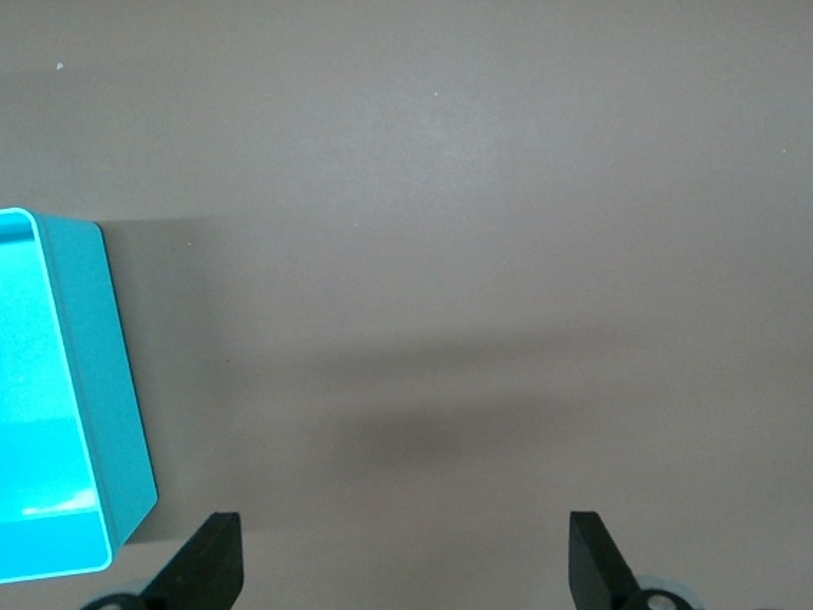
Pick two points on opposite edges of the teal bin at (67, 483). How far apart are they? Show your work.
Actual span ≈ 32.0 cm
Edges: (68, 219), (68, 573)
Span in the image = 573 − 219 = 354 px
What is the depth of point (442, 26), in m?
0.52
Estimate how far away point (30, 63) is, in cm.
52.0
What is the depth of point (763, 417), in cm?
57.6
